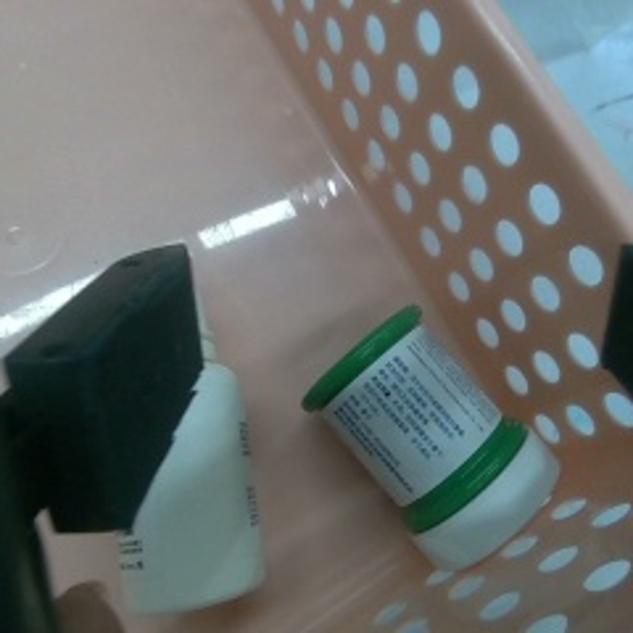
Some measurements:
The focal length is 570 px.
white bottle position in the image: (199, 518)
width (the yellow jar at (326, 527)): not in view
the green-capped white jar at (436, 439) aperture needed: 3.3 centimetres
